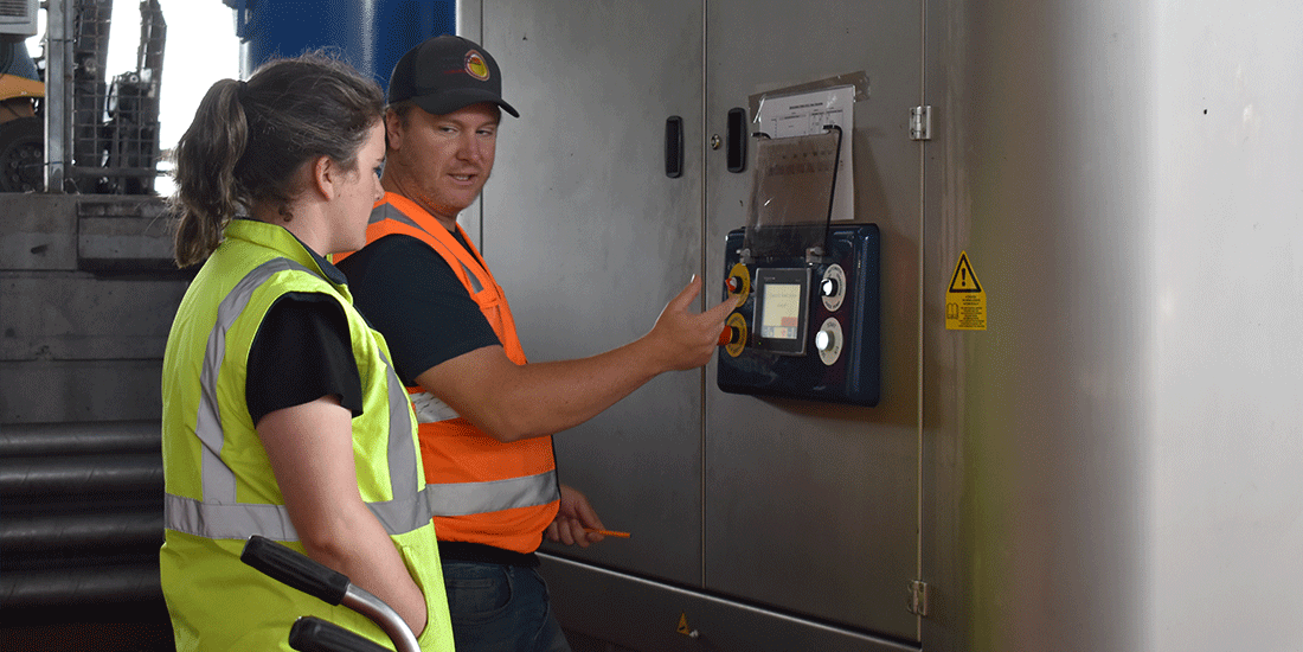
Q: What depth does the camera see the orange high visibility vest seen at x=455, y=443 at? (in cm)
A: 253.6 cm.
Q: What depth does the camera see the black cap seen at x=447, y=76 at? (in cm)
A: 264.8 cm.
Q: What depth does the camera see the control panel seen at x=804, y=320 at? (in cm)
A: 288.8 cm.
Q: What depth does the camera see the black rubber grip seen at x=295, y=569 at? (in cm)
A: 177.0 cm.
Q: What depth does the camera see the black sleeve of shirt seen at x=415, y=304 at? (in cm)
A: 242.1 cm.
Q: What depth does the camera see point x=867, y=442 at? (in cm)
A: 292.0 cm.
